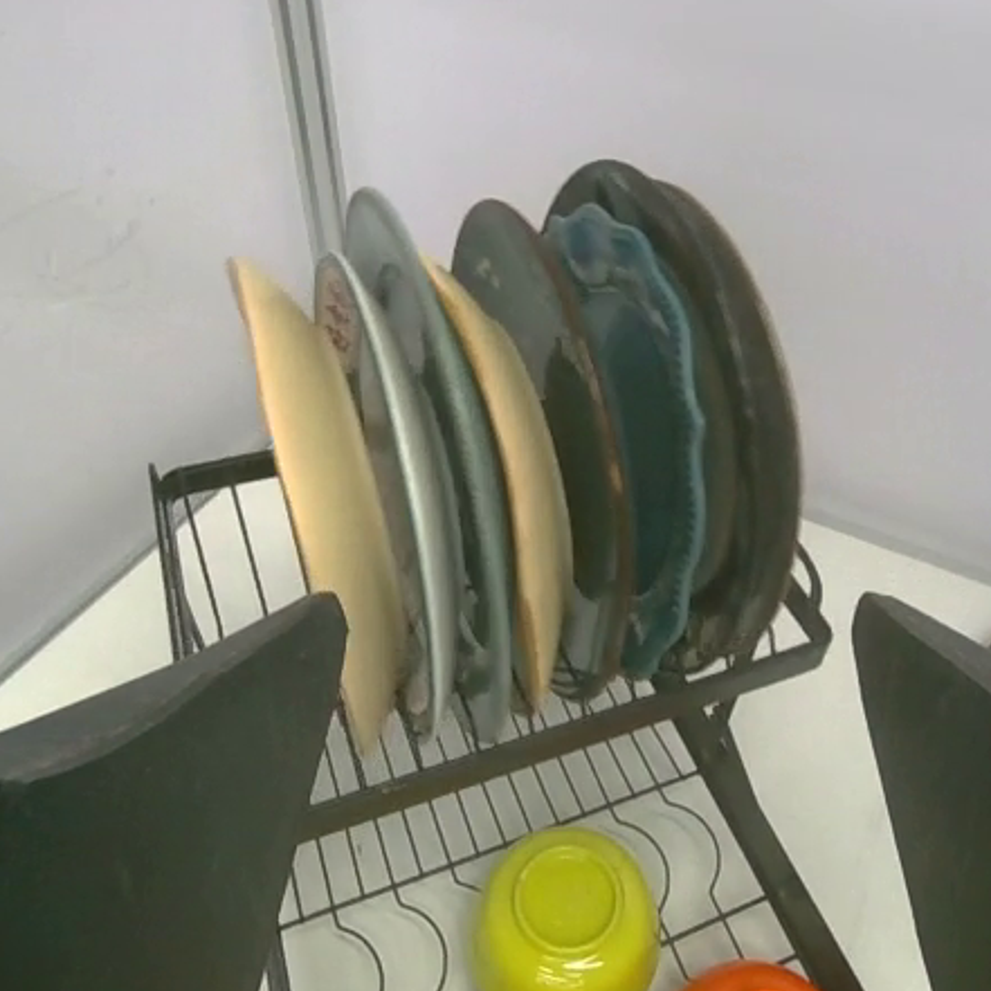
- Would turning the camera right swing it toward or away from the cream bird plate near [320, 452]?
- away from
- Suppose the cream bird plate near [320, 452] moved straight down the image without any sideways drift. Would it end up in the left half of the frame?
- yes
